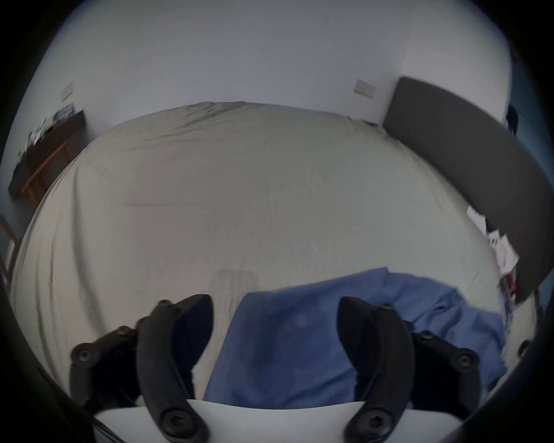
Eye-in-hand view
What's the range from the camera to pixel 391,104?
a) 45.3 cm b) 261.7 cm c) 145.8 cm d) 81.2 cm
d
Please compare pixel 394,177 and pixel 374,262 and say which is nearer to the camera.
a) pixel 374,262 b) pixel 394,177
a
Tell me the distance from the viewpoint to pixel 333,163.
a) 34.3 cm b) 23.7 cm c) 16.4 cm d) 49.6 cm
a
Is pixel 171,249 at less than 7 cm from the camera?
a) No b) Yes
a
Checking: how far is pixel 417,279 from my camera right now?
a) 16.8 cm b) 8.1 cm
a
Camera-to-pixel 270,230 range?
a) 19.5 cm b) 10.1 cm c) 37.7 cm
a
